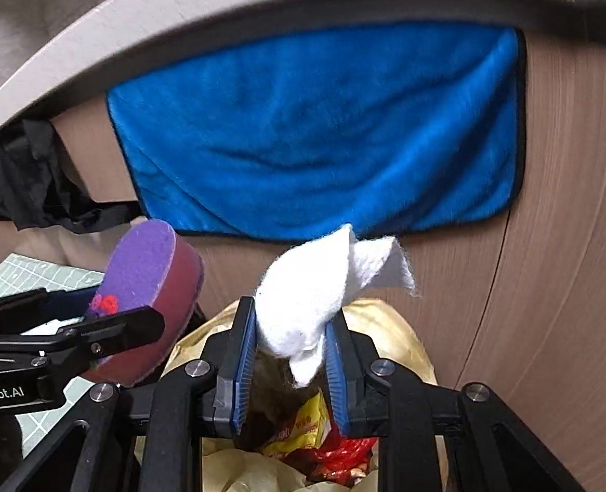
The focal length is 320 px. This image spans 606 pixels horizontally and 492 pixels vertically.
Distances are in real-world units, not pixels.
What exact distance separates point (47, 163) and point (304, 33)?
0.349 meters

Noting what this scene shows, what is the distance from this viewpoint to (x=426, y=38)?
16.6cm

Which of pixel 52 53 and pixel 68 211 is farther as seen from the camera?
pixel 68 211

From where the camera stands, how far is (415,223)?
0.246 meters

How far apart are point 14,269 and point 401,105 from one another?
782 mm

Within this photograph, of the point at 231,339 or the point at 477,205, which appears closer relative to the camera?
the point at 231,339

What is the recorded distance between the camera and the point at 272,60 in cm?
19.9

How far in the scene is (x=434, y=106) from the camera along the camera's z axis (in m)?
0.190

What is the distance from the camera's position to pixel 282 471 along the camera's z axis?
23.7cm

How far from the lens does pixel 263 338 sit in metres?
0.108

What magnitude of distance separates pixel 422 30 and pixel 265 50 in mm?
111

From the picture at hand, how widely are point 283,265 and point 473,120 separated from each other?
0.557ft

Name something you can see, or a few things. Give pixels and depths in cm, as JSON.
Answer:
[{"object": "crumpled white tissue", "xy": [317, 293], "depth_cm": 10.3}]

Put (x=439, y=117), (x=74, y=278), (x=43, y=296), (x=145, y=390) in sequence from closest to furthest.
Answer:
1. (x=145, y=390)
2. (x=43, y=296)
3. (x=439, y=117)
4. (x=74, y=278)

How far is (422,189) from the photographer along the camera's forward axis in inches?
8.86

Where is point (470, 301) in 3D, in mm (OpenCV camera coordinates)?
(169, 58, 288)

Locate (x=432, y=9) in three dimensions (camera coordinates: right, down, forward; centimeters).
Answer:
(8.8, -15.3, 15.5)

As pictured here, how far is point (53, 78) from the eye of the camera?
22.8 centimetres
